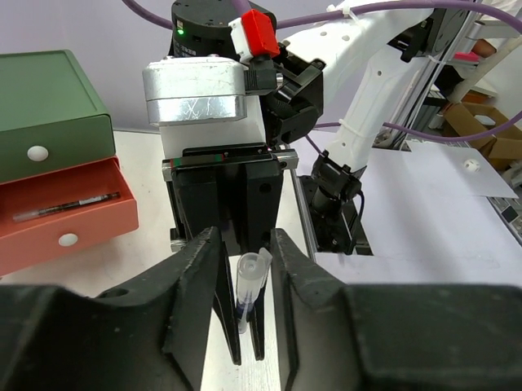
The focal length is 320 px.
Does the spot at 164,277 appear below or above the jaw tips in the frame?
below

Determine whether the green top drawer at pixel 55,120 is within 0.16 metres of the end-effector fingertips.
no

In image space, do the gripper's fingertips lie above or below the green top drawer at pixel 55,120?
below

